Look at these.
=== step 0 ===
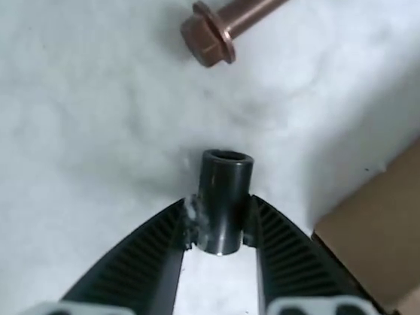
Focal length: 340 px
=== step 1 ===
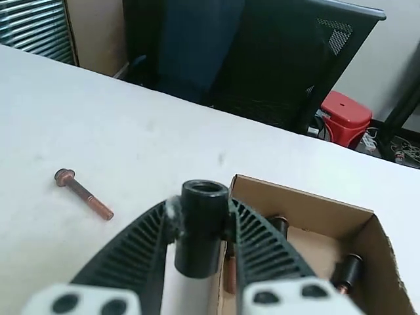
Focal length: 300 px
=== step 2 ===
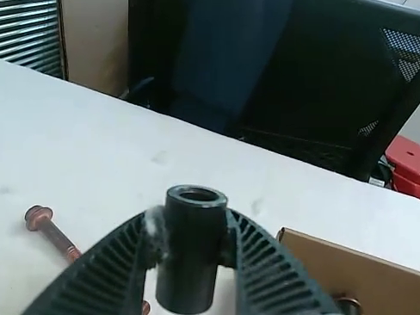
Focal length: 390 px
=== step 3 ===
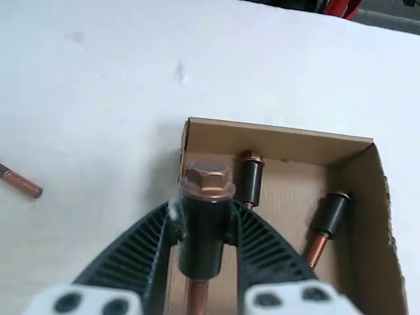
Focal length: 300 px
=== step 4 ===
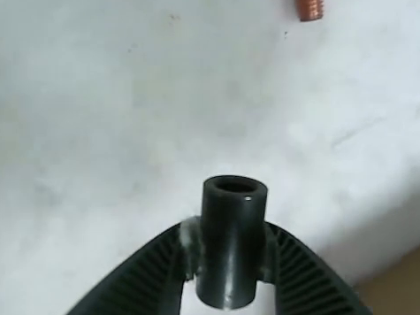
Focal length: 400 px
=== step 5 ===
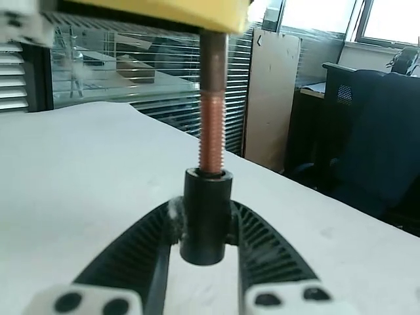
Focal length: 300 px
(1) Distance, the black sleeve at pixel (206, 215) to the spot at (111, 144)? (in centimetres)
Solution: 43.4
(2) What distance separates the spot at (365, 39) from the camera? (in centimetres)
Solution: 253.7
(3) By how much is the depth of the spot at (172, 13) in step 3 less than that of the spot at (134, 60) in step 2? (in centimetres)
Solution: 177.6
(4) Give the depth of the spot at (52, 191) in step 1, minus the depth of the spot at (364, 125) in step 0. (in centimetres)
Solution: 16.0
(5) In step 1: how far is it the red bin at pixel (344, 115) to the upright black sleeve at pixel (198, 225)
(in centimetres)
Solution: 183.1
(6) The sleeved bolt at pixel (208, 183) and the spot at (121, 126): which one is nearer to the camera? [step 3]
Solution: sleeved bolt at pixel (208, 183)
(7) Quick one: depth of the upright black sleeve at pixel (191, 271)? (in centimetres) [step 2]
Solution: 12.6
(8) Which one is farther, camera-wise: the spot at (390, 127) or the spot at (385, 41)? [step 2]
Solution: spot at (390, 127)
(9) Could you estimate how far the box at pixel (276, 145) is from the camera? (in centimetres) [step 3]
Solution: 26.1
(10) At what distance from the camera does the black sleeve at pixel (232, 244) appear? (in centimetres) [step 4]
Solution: 11.5
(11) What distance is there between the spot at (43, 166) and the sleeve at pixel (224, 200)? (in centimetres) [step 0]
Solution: 7.7
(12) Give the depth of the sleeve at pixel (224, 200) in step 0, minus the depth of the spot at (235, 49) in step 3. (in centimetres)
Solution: -23.1
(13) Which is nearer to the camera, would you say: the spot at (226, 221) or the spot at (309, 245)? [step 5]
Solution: spot at (226, 221)
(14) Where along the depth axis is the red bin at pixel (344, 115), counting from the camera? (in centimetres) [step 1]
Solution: 176.0
